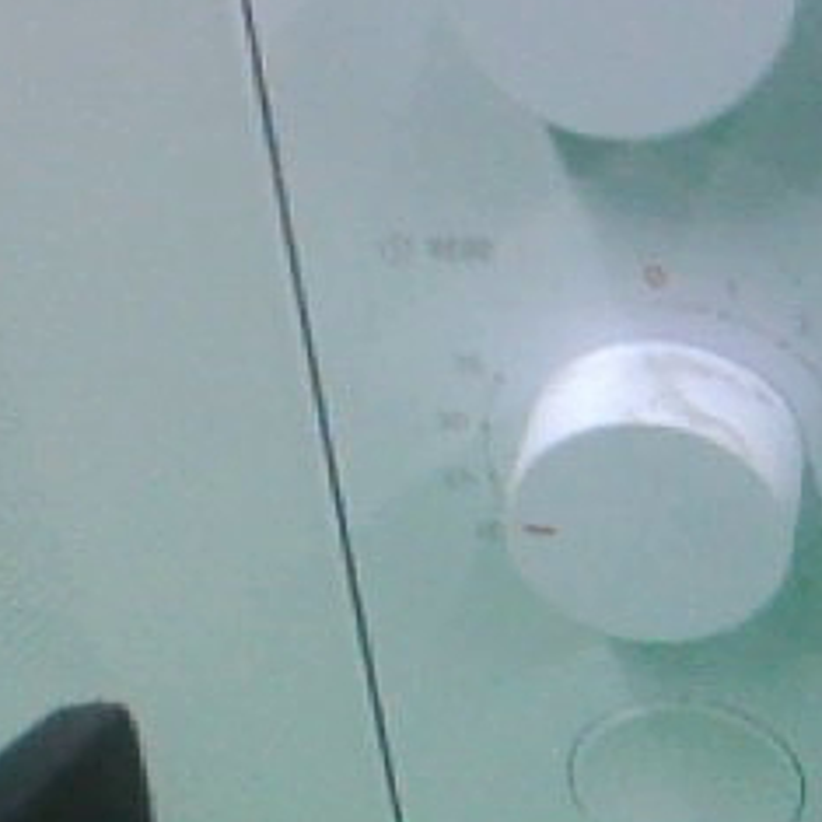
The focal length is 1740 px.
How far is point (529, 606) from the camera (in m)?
0.247
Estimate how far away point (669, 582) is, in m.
0.220
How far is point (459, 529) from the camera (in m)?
0.241
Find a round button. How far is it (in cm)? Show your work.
Location: (687, 785)
Opposite edges: (571, 788), (802, 788)
Span in pixels = 802 - 571 = 231 px
True span ~ 3.5 cm
Distance = focal length * true span / span in pixels = 1740 * 3.5 / 231 = 26.4 cm
